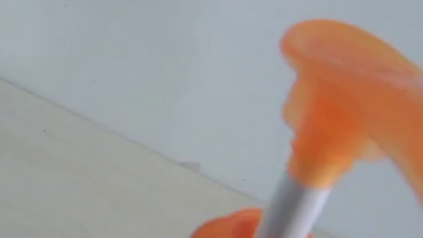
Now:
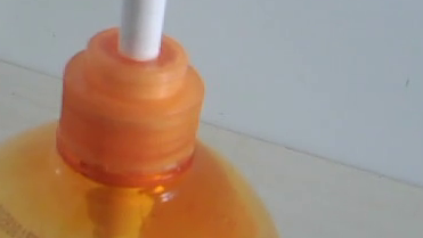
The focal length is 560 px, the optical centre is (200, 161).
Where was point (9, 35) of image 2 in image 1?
[51, 76]
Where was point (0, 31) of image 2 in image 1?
[43, 71]
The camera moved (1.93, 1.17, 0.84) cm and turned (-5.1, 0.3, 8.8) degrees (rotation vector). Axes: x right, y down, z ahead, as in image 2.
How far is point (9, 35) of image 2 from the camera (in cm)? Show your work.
In image 1: (51, 76)
Lens distortion: small
Corrected for the turn = (51, 76) rotated by (5.1, -0.3, -8.8) degrees = (30, 49)
Shift in x = 30 − 9 = 21 px
Pixels from centre = 30 − 200 = -170 px
Depth = (focal length × move right − pixels from centre × move ahead) ÷ shift = (560 × 1.93 − (-170) × 0.84) ÷ 21 = (1080.8 − (-142.8)) ÷ 21 = 1223.6 ÷ 21 = 58.3 cm
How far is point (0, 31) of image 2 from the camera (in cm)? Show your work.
In image 1: (43, 71)
Lens distortion: small
Corrected for the turn = (43, 71) rotated by (5.1, -0.3, -8.8) degrees = (21, 45)
Shift in x = 21 − 0 = 21 px
Pixels from centre = 21 − 200 = -179 px
Depth = (focal length × move right − pixels from centre × move ahead) ÷ shift = (560 × 1.93 − (-179) × 0.84) ÷ 21 = (1080.8 − (-150.36)) ÷ 21 = 1231.16 ÷ 21 = 58.6 cm
